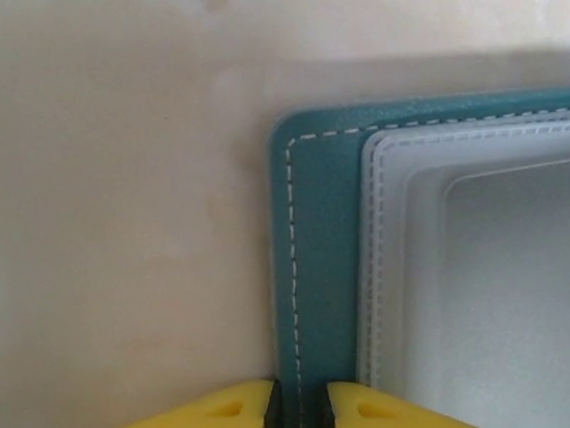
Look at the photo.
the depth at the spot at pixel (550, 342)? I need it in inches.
4.0 in.
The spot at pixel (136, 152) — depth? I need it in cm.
7.5 cm.
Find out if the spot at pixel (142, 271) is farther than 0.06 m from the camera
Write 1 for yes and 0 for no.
1
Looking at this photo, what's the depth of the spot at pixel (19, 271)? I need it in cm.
7.6 cm.
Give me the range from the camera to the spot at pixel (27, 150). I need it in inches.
2.8 in.
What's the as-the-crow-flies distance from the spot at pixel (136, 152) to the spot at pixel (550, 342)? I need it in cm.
8.1 cm.
